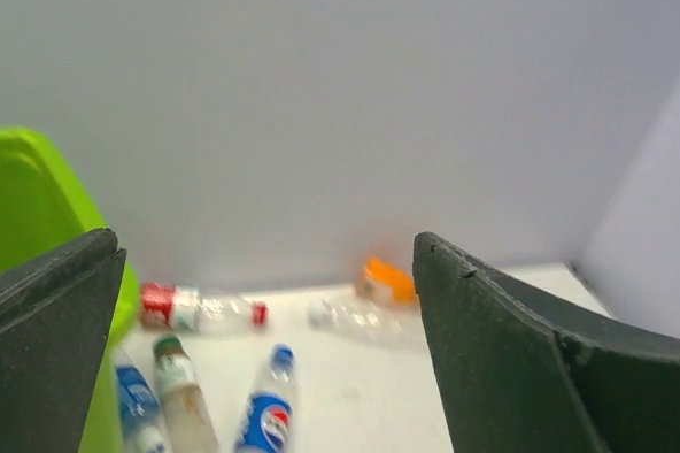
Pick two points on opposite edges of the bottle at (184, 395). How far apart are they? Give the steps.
Real span ≈ 5.2 cm
Opposite edges: (160, 403), (201, 390)
Apparent span = √((201 − 160)² + (403 − 390)²) = 43 px
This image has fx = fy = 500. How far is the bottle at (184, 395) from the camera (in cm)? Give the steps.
Distance = focal length × real span ÷ apparent span = 500 × 5.2 ÷ 43 = 60.5 cm
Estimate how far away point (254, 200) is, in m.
0.74
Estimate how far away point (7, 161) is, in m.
0.49
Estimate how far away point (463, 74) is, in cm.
69.1
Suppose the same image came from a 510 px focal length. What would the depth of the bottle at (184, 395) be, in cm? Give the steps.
Distance = focal length × real span ÷ apparent span = 510 × 5.2 ÷ 43 = 61.7 cm
